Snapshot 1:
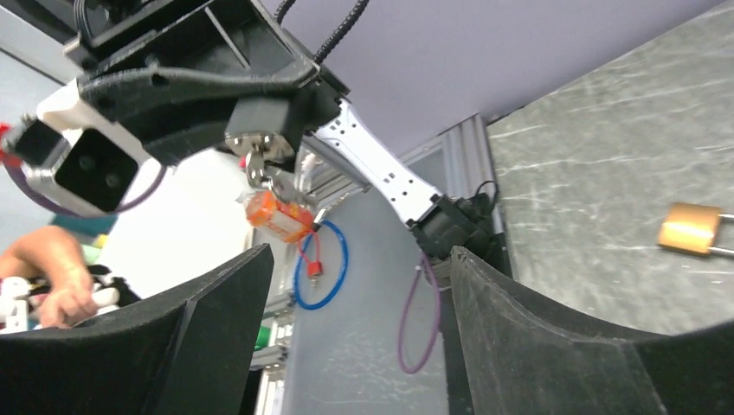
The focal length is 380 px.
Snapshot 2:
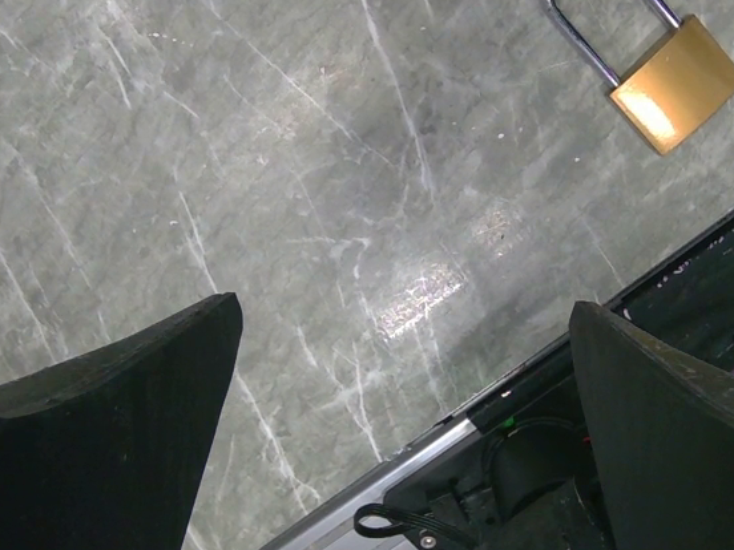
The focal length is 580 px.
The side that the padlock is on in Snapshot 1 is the right.
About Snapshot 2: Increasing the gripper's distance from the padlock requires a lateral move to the left.
